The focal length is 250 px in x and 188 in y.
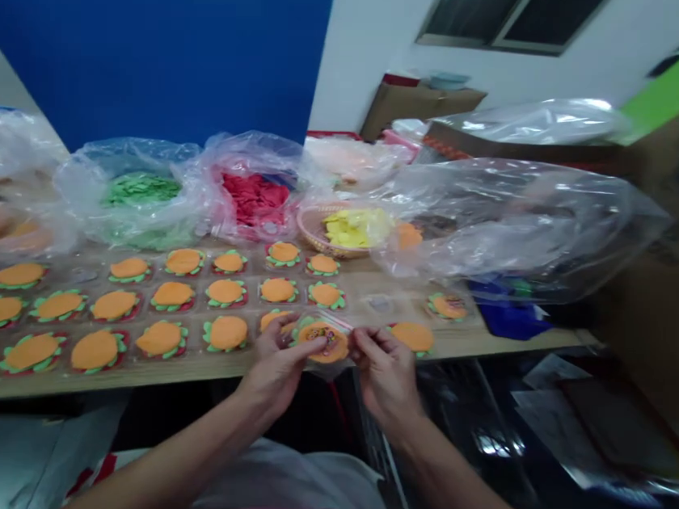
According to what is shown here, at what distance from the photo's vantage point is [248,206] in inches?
16.57

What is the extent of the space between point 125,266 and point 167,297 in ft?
0.28

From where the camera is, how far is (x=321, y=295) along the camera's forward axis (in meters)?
0.37

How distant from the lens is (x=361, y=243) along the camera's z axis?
0.44m

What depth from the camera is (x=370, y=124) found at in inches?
31.81

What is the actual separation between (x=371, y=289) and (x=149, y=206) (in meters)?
0.38

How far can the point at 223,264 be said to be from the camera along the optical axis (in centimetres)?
34.8

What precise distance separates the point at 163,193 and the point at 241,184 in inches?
5.58

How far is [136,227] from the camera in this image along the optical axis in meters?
0.30

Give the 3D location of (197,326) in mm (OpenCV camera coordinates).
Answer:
(-182, 124, 301)

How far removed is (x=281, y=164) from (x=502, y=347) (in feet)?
1.50

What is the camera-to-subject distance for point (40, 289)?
24.6cm

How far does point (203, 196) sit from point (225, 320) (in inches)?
9.48

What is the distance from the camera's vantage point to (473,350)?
0.38m

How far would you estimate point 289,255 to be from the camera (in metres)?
0.37

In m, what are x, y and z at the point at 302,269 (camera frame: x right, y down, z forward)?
(-0.058, 0.029, 0.389)

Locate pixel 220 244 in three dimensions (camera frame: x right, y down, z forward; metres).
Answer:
(-0.179, -0.020, 0.353)

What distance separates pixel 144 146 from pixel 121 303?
0.31 meters

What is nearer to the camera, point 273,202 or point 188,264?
point 188,264

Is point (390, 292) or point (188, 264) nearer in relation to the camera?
point (188, 264)
